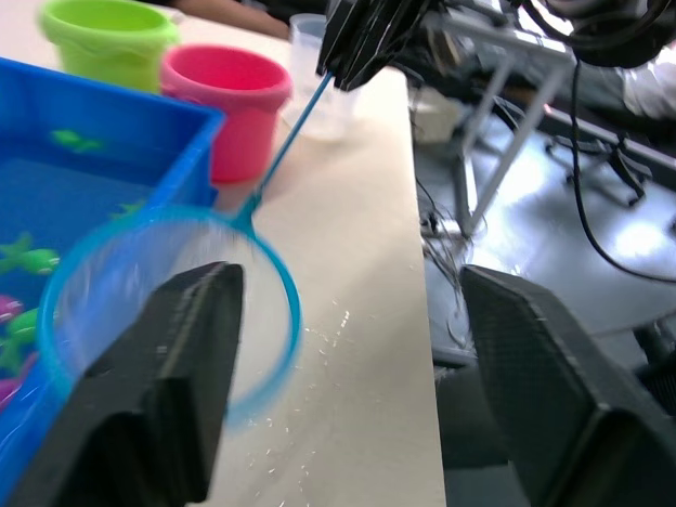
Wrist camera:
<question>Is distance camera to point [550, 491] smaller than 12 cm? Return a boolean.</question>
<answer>true</answer>
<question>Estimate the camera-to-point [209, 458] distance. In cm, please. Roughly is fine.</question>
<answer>7</answer>
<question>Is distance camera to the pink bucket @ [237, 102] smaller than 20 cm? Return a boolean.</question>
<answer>false</answer>
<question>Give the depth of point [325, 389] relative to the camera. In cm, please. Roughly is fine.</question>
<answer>25</answer>
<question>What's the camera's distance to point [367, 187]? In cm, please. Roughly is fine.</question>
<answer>44</answer>
